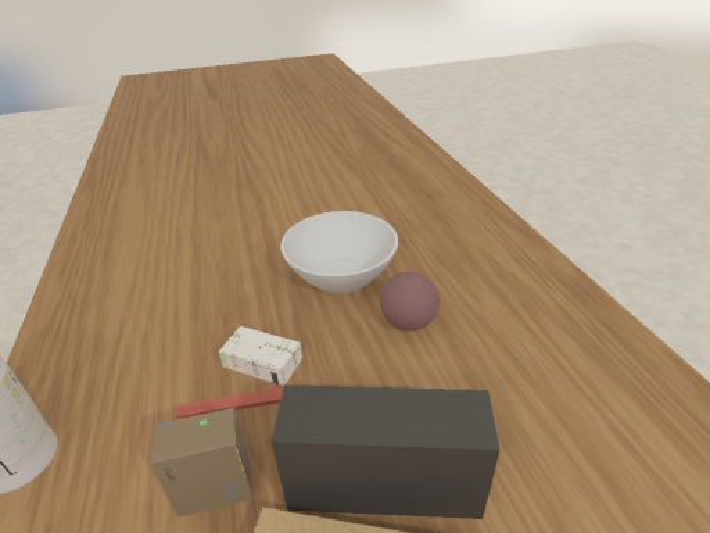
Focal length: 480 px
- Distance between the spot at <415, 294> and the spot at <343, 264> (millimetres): 143 mm
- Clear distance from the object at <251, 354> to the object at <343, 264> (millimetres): 70 mm
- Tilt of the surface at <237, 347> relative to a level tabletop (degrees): 1 degree
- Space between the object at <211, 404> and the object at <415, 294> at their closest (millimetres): 104 mm
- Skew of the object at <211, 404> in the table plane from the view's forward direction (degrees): 81 degrees
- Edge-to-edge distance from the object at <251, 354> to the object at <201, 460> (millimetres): 73 mm
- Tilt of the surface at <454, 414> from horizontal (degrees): 0 degrees
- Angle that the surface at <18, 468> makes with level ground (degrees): 90 degrees
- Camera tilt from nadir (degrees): 54 degrees
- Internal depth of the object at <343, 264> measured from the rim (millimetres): 44 mm
